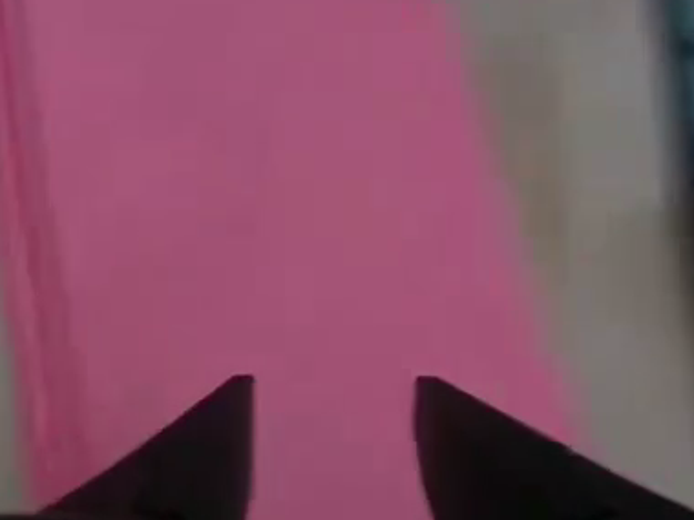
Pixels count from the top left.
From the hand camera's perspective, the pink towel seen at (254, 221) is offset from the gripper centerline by 2.4 cm up.
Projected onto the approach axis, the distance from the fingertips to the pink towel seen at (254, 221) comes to 5.8 cm.
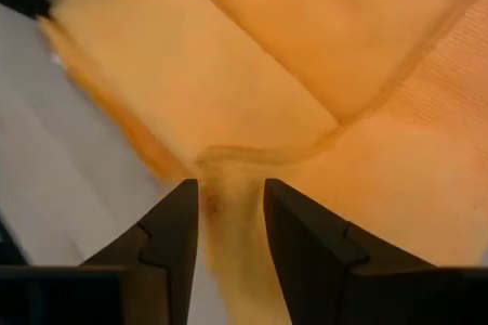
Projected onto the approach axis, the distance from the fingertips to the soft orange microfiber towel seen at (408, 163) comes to 5.2 cm.
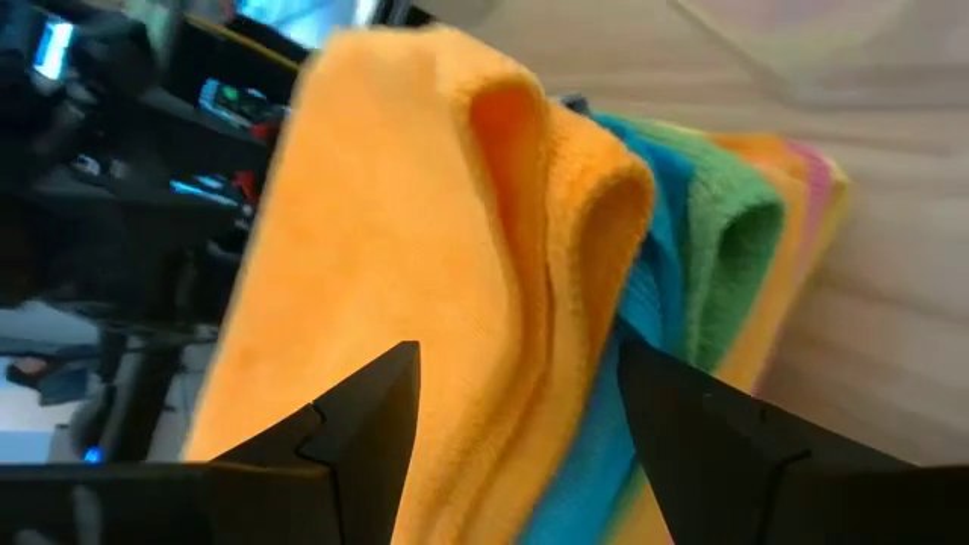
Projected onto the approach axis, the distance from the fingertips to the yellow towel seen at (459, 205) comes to 3.1 cm.
